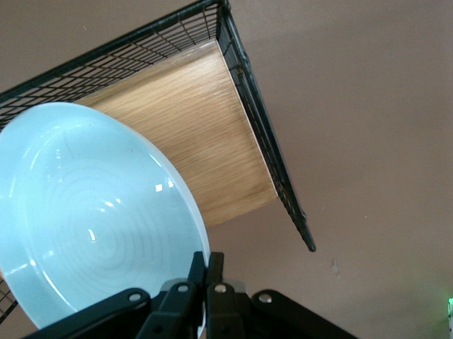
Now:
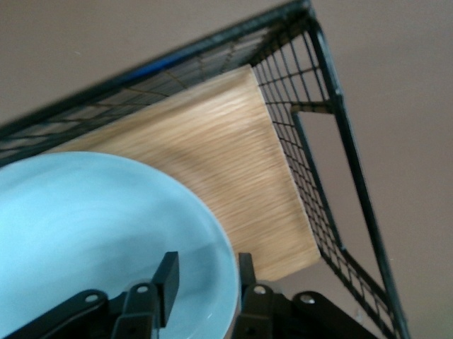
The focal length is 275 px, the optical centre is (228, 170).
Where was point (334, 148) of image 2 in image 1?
[312, 115]
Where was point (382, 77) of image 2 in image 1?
[358, 48]
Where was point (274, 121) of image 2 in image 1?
[235, 84]
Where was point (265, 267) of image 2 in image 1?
[233, 203]
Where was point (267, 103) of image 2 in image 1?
[229, 69]
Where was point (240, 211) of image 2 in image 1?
[211, 157]
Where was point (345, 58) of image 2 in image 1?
[323, 31]
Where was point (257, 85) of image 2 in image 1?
[222, 55]
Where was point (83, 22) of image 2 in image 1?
[89, 0]
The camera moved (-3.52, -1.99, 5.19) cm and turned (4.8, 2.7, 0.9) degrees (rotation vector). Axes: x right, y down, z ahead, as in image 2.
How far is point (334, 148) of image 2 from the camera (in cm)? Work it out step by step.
Same point in image 1: (312, 115)
Lens distortion: small
With the camera's turn undone = (312, 115) rotated by (-4.8, -2.7, -0.9) degrees = (296, 138)
Disparity in x = 296 - 334 = -38 px
Pixels from centre = 296 - 228 = 68 px
Depth = (focal length × move right - pixels from centre × move ahead) / disparity = (275 × (-3.52) - 68 × 5.19) / (-38) = (-968 - 352.92) / (-38) = -1320.92 / (-38) = 34.8 cm
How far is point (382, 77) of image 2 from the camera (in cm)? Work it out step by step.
Same point in image 1: (358, 48)
Lens distortion: small
With the camera's turn undone = (358, 48) rotated by (-4.8, -2.7, -0.9) degrees = (337, 75)
Disparity in x = 337 - 382 = -45 px
Pixels from centre = 337 - 228 = 109 px
Depth = (focal length × move right - pixels from centre × move ahead) / disparity = (275 × (-3.52) - 109 × 5.19) / (-45) = (-968 - 565.71) / (-45) = -1533.71 / (-45) = 34.1 cm
